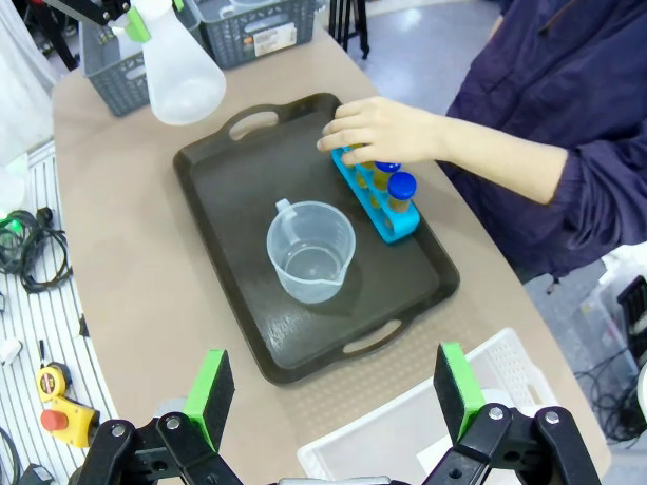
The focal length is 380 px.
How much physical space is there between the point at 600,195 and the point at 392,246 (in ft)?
0.948

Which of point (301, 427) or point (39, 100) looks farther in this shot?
point (39, 100)

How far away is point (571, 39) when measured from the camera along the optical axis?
367mm

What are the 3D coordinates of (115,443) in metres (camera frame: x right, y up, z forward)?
(-0.054, -0.052, 0.079)

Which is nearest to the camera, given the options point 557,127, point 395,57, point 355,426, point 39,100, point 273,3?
point 355,426

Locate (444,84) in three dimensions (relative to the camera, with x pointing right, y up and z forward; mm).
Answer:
(660, 864, 1907)

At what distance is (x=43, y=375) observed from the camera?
1.750 feet

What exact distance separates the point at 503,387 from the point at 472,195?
0.335 meters

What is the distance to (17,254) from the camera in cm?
64.5

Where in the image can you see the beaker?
[308,251]

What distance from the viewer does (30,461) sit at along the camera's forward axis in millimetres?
503

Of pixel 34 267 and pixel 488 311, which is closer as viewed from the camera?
pixel 488 311

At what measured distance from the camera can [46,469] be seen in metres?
0.499

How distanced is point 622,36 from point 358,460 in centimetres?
60.7

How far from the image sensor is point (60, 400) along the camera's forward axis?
1.678 feet

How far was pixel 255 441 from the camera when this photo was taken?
0.433 metres

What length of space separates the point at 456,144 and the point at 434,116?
4.2 centimetres

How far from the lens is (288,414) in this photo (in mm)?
447
